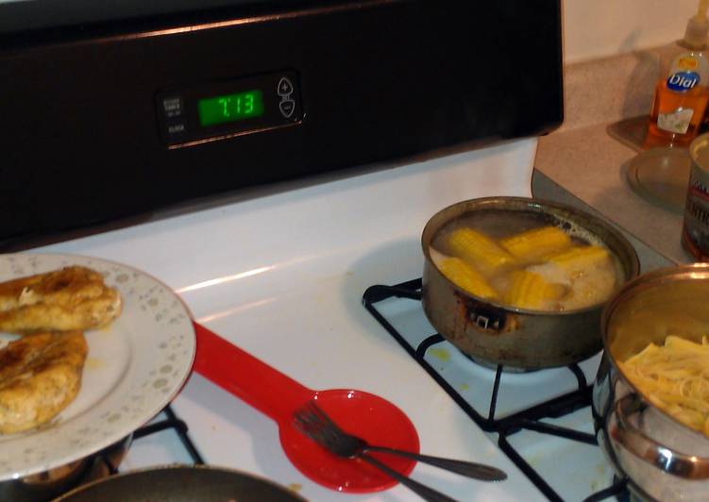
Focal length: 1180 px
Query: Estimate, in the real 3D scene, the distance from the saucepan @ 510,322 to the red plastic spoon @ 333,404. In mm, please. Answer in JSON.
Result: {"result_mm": 174}
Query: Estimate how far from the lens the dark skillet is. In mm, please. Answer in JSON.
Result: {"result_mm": 951}
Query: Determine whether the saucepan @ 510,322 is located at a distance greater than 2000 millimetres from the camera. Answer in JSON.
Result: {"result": false}
